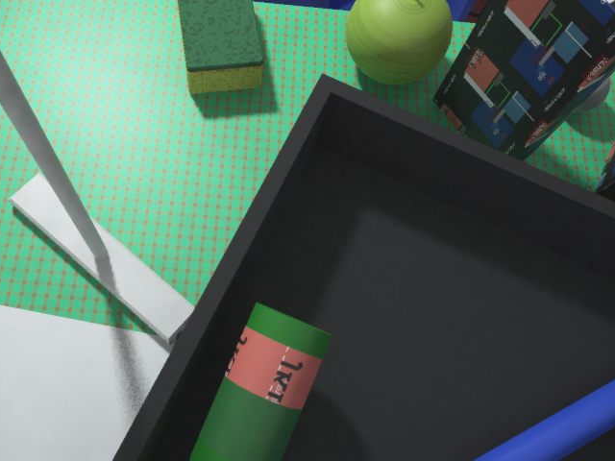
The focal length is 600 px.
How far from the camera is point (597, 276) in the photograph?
47.4 centimetres

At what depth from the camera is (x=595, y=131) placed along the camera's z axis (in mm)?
527

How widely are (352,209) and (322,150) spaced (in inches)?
2.18

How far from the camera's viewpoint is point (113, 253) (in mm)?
421

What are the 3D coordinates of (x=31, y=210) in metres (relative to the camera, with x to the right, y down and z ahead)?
(-0.199, -0.014, 0.424)

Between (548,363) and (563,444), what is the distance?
62 mm

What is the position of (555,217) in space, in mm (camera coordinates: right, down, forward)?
(174, -9, 436)

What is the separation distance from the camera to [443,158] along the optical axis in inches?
16.96

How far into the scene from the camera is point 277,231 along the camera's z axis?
45.2cm

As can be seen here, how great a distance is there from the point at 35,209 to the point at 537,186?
351 mm

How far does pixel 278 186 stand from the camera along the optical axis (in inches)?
15.20

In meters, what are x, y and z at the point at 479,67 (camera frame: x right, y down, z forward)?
(0.126, -0.119, 0.449)

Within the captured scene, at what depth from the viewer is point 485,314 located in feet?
1.477

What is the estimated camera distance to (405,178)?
1.552ft

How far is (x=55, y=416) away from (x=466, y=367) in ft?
0.929

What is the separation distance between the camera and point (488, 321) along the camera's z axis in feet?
1.472

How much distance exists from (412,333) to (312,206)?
0.119m

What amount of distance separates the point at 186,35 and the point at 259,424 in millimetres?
302
